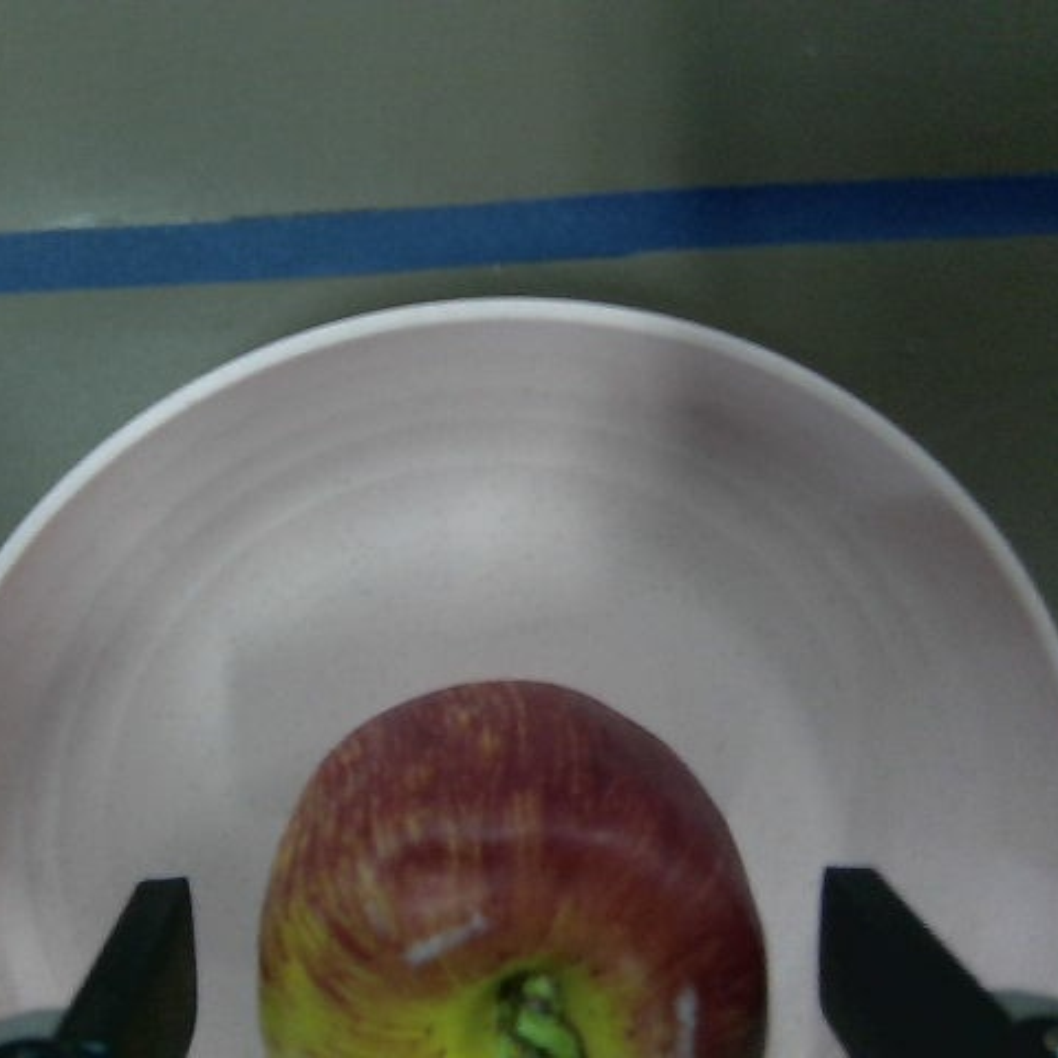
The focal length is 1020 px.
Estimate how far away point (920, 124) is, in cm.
17.0
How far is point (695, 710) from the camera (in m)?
0.187
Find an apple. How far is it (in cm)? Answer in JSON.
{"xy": [508, 880], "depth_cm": 12.2}
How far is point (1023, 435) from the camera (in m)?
0.181
